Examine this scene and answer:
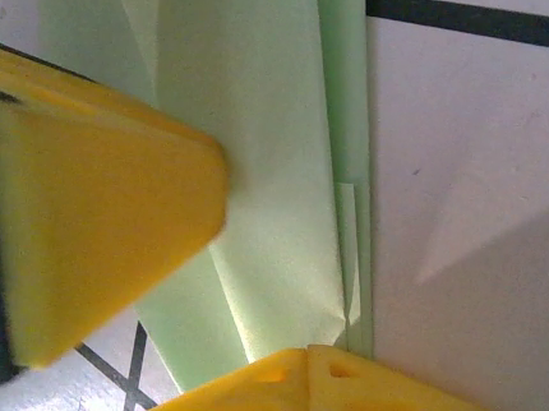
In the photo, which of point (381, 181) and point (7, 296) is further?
point (381, 181)

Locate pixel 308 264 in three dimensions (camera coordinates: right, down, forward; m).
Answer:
(0.006, 0.011, 0.092)

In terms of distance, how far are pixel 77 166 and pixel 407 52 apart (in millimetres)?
51

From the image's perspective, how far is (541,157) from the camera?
68 millimetres

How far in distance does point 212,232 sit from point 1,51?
0.170ft

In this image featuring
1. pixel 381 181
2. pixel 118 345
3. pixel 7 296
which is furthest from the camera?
pixel 118 345

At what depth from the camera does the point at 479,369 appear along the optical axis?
0.252 feet

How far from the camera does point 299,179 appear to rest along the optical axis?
9.1 cm

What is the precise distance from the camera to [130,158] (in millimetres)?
69

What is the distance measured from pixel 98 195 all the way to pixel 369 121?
0.04 meters

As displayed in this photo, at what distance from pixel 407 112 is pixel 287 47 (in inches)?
0.99

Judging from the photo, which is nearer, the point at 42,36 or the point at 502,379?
the point at 502,379

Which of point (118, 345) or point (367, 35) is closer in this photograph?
point (367, 35)

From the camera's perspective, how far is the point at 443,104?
7.5cm

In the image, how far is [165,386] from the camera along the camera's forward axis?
122 mm

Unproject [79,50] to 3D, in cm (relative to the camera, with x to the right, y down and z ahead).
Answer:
(-4.9, -3.9, 12.8)

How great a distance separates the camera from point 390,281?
84 millimetres

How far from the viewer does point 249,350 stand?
105 millimetres

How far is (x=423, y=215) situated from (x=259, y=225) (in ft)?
0.10

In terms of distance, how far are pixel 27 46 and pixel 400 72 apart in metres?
0.11

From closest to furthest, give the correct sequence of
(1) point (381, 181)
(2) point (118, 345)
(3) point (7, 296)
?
(3) point (7, 296)
(1) point (381, 181)
(2) point (118, 345)

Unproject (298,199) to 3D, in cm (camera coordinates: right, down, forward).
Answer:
(0.4, -0.1, 9.2)

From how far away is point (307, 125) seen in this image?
0.09 metres
